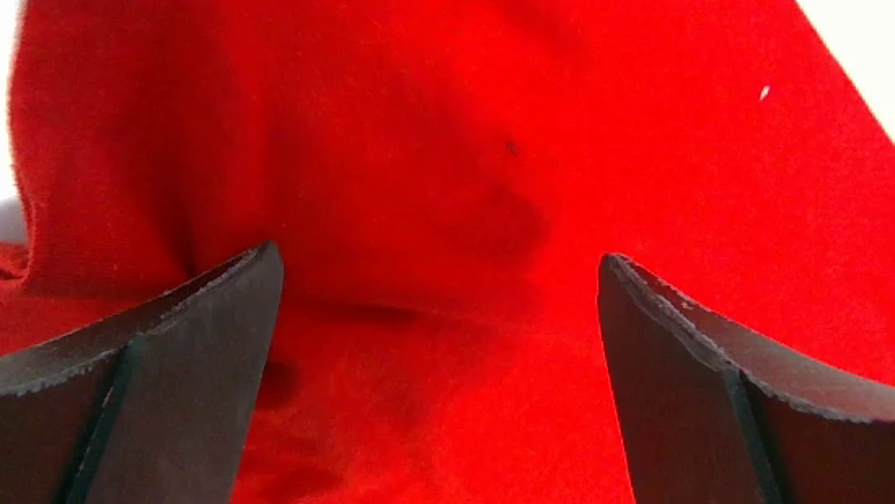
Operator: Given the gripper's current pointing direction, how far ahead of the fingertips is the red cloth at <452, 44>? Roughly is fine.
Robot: Around 5cm to go.
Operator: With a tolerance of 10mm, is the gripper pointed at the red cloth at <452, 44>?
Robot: No.
